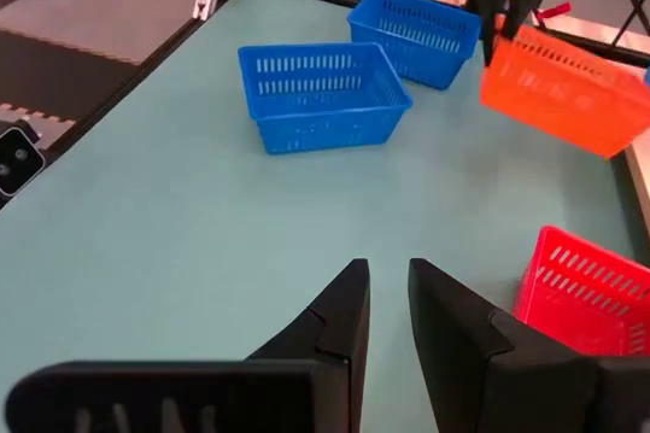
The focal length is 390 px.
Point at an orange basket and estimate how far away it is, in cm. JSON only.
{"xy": [569, 88], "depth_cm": 31.2}
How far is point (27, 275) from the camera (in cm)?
28.1
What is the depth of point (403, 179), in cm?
38.8
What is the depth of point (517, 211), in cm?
38.2
